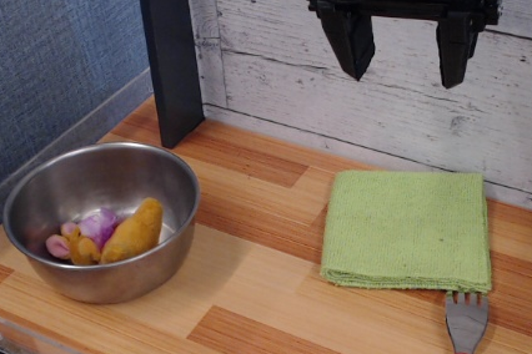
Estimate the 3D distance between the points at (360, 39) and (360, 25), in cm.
0.7
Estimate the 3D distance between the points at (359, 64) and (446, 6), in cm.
6.6
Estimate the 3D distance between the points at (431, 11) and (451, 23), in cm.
1.6
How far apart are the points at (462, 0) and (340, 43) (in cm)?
7.1
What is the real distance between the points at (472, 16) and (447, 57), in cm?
2.4
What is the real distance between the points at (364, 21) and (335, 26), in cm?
2.7
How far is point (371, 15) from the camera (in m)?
0.394
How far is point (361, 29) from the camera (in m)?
0.415
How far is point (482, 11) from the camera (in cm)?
36.6
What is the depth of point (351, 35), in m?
0.404
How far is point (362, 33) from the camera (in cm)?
41.8
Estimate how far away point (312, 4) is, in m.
0.402
